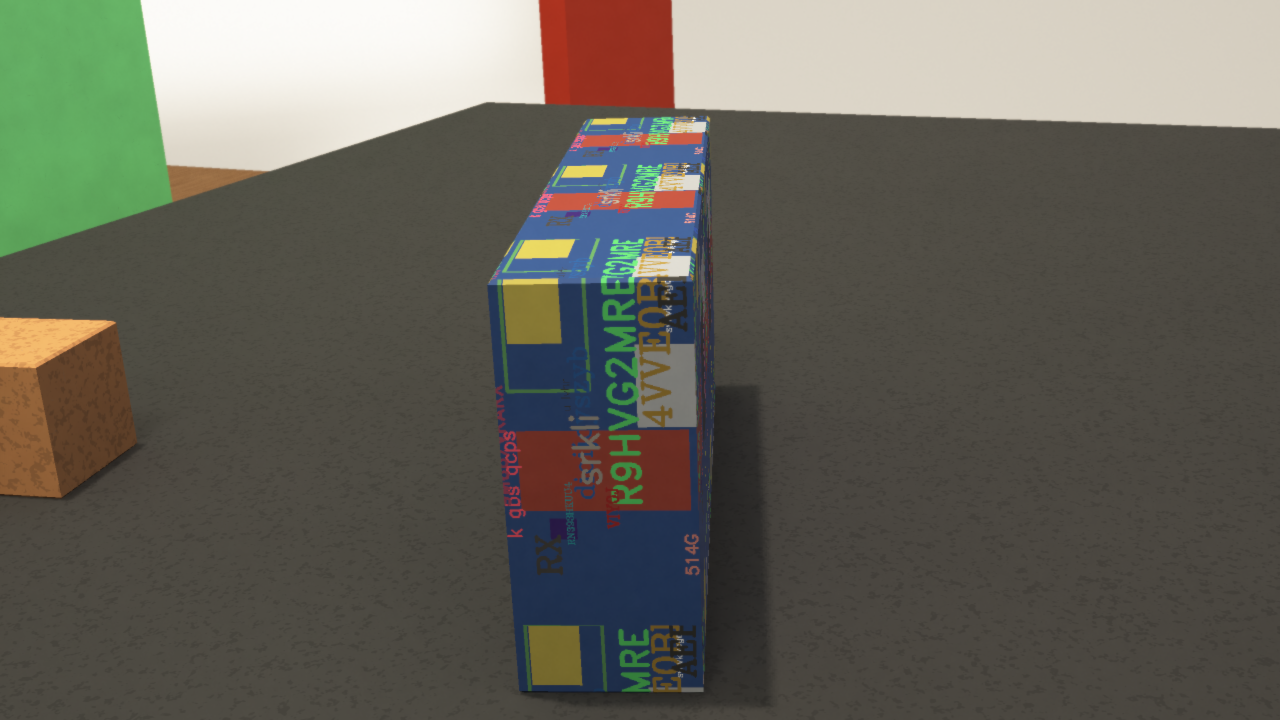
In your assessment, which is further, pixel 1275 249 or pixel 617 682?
pixel 1275 249

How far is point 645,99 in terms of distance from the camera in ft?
8.946

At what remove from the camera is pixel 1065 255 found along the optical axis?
0.577m

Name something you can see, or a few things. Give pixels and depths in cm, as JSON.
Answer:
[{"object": "box", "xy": [610, 411], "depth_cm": 25.9}]

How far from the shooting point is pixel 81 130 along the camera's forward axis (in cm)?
111.0

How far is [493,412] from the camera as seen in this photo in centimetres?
43.2

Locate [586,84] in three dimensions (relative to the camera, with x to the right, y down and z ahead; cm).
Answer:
(-9.7, -50.2, 248.0)

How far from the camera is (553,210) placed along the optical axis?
303 millimetres

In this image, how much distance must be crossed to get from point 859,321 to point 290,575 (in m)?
0.247

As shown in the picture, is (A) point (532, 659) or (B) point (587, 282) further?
(A) point (532, 659)

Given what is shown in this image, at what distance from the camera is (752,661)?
290 millimetres

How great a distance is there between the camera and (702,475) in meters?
0.292

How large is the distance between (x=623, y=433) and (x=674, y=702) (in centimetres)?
5.9

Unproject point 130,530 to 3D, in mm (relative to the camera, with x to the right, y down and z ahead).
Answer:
(-135, 45, 362)

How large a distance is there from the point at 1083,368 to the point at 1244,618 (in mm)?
160

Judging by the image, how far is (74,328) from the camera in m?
0.398

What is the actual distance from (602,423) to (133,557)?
15.4 cm

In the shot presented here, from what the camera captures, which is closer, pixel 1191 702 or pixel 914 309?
pixel 1191 702
